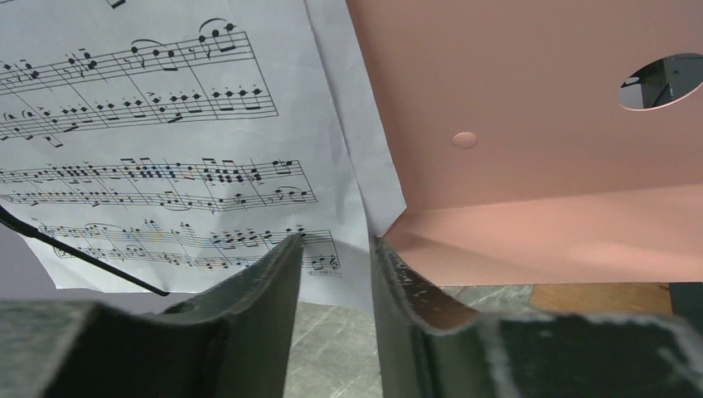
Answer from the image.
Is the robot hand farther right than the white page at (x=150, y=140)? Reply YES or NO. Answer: YES
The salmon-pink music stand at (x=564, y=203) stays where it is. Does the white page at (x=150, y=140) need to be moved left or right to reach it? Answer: Right
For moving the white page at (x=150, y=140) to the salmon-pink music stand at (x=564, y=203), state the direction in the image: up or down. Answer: Down
